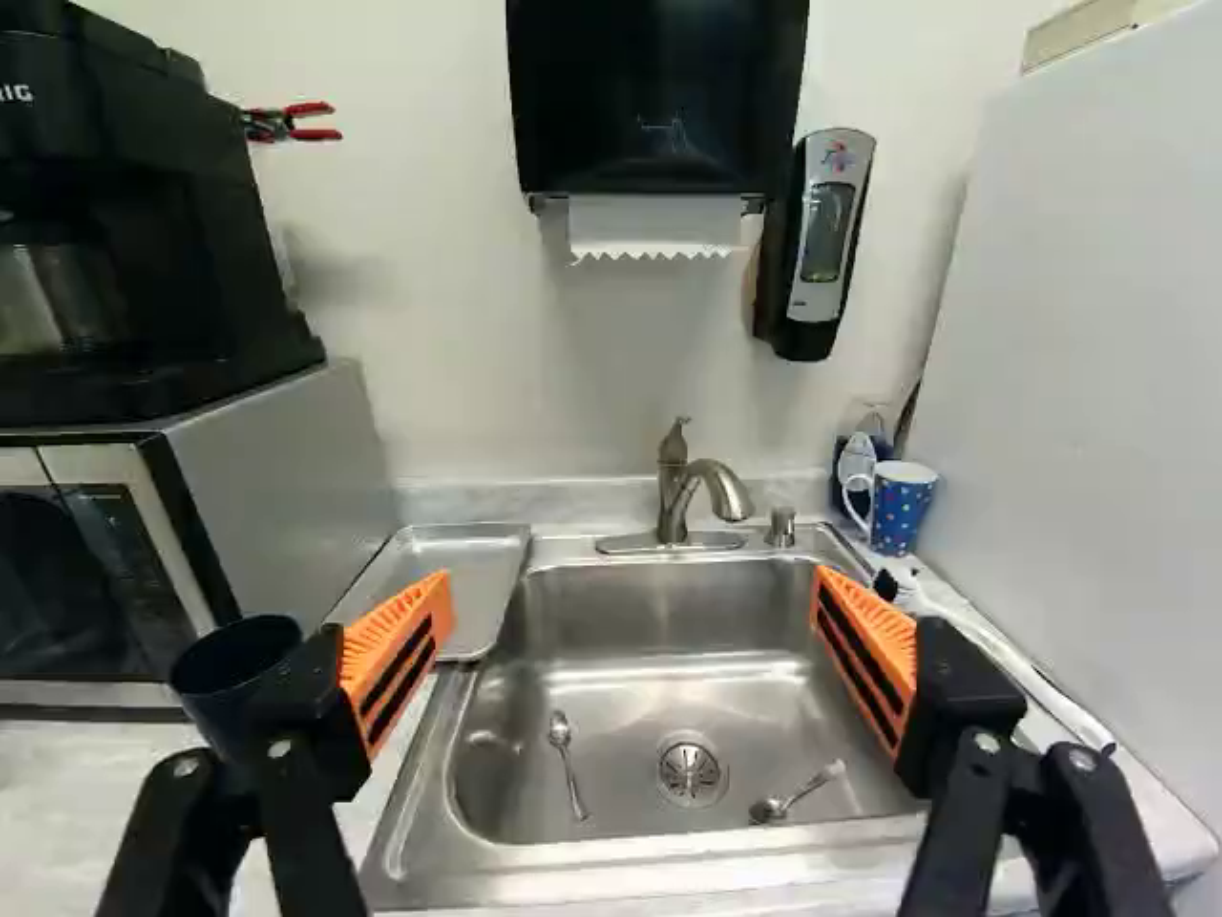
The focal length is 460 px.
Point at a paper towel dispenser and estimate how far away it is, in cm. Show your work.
Position in the image: (642, 96)
Endpoints: (512, 105), (797, 105)
Apparent size = 797 - 512 = 285 px
True size ≈ 28.9 cm
Distance from the camera = focal length × true size / apparent size = 460 × 28.9 / 285 = 46.6 cm
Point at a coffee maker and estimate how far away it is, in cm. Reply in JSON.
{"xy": [146, 306], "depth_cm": 44.9}
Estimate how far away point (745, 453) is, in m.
0.856
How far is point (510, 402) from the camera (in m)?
0.789
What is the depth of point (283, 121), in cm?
52.2
